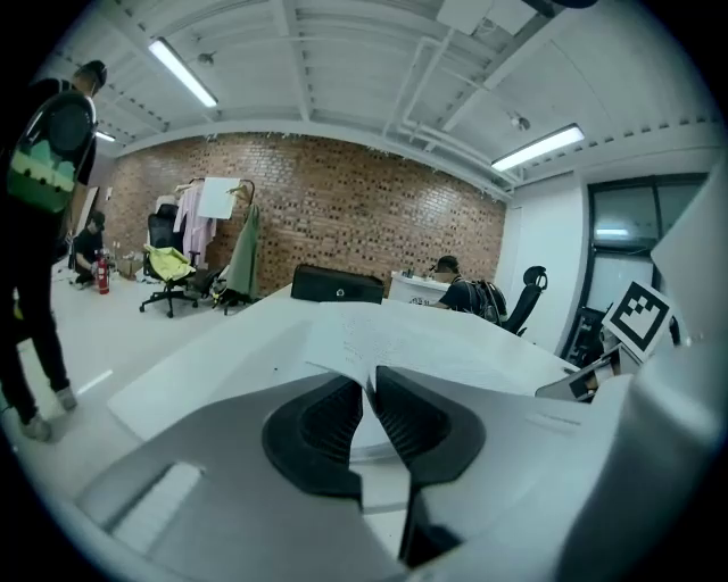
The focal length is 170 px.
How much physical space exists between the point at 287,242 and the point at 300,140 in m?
1.423

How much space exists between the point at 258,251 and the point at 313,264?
755 millimetres

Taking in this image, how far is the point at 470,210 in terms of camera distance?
7.446 ft

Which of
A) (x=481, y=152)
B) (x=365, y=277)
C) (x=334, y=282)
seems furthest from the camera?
(x=481, y=152)

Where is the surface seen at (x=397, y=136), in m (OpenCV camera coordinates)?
(0.432, -2.083, 1.922)

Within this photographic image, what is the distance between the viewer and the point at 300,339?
0.745 feet

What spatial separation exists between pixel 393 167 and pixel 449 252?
56.67 inches

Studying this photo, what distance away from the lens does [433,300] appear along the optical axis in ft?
6.514

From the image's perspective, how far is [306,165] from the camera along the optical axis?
1879 mm

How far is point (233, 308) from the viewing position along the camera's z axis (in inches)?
68.97

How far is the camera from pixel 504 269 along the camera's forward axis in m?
2.331

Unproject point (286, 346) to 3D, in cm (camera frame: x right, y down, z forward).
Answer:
(-10.3, 7.7, 20.2)

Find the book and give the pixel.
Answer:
[421,347]

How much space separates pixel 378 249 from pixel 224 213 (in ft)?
6.179

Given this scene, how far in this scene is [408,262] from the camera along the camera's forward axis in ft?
7.480

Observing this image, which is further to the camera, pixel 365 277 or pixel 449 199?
pixel 449 199

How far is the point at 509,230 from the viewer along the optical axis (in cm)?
227.7

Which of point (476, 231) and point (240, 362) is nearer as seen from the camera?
point (240, 362)
